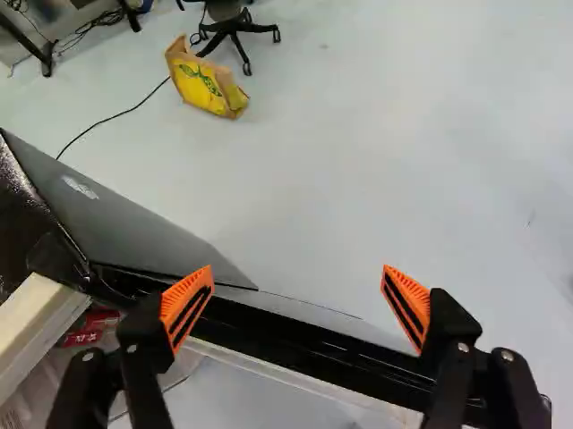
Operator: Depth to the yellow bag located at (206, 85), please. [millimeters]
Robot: 1247
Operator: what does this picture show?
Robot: it's a view past two orange-tipped gripper fingers, looking down over a dark edge at a pale floor with a yellow bag on it.
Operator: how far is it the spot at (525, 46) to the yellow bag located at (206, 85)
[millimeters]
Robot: 2104
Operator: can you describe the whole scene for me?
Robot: a gripper with two black and orange fingers is in the foreground, above a long black bar and a grey panel. beyond them is a wide, pale floor with a yellow package, a dark cable and the wheeled base of a chair. some clear plastic and something red are tucked in at the lower left.
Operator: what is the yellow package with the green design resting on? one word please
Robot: floor
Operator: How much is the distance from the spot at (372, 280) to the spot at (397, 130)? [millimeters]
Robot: 857
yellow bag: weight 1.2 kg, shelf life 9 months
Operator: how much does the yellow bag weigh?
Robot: 1.2 kg
